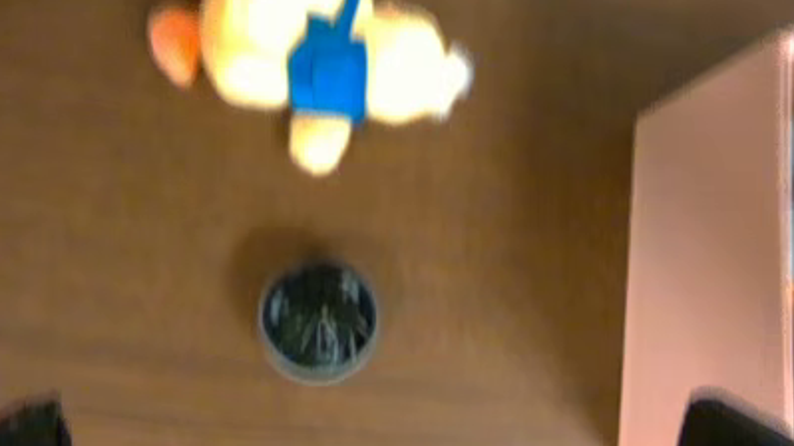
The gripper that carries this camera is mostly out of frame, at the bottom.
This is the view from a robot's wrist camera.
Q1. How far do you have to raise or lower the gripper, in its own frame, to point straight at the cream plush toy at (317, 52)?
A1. up: 0.8 cm

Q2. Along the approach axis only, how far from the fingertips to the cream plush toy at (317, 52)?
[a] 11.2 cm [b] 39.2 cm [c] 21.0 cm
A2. [c] 21.0 cm

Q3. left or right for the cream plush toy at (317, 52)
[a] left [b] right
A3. [a] left

